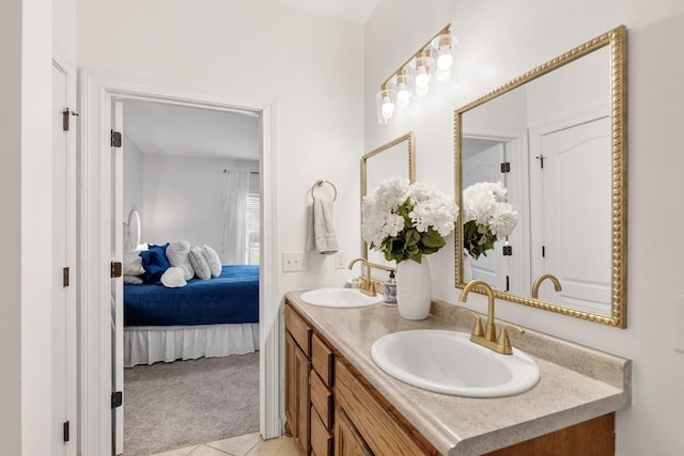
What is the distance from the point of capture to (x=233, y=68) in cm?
193

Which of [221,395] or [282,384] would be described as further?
[221,395]

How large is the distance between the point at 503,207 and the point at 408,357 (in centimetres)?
62

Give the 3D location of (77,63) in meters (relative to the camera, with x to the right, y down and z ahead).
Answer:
(-1.32, -0.82, 1.64)

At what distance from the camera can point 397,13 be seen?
1851mm

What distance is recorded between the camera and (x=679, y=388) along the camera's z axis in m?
0.71

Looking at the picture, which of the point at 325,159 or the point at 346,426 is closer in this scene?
the point at 346,426

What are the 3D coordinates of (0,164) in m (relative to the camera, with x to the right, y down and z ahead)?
(-0.65, -0.12, 0.62)

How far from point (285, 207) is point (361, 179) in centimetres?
56

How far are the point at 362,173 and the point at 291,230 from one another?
62 centimetres

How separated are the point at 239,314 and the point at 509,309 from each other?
8.67 ft

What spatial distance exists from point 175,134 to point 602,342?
15.8ft

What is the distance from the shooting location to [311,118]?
2105 mm

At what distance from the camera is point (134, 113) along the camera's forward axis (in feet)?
11.8

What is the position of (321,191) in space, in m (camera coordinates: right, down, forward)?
(-0.14, -0.24, 2.13)

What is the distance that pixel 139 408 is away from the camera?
2240mm

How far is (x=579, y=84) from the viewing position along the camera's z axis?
0.91 m

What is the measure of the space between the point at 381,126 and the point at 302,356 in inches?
55.0

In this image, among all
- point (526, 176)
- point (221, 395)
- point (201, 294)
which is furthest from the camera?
point (201, 294)

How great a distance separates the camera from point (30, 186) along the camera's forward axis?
0.66 m

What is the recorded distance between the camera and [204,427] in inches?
79.6

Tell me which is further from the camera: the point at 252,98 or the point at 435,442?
the point at 252,98

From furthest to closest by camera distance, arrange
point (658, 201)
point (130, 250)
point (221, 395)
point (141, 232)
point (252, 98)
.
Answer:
point (141, 232) > point (130, 250) > point (221, 395) > point (252, 98) > point (658, 201)
